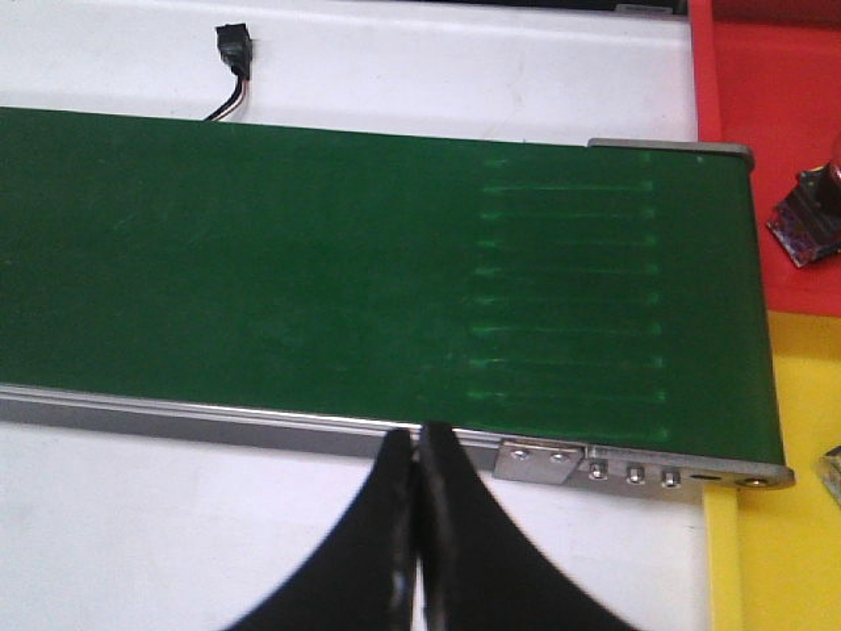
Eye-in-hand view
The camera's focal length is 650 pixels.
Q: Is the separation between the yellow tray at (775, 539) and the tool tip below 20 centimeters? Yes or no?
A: No
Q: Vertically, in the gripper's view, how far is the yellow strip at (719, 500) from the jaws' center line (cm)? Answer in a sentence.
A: The up/down move of the end effector in its own frame that lines it up with the yellow strip at (719, 500) is 11.1 centimeters down.
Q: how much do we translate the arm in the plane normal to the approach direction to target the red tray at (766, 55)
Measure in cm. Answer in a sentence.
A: Aiming the tool tip at the red tray at (766, 55) without moving forward requires 22.4 centimeters to the right and 7.1 centimeters up.
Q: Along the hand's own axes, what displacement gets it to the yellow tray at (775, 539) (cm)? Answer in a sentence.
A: In the end effector's frame, the offset from the fingertips to the yellow tray at (775, 539) is 16.3 centimeters to the right, 14.0 centimeters down and 14.8 centimeters forward.
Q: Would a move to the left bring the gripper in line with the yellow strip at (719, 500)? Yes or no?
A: No
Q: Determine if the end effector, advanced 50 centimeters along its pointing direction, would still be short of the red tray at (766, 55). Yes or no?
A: No
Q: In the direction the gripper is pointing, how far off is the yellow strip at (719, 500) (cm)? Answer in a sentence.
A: Measured along the approach axis, the fingertips are short of the yellow strip at (719, 500) by 14.0 centimeters.
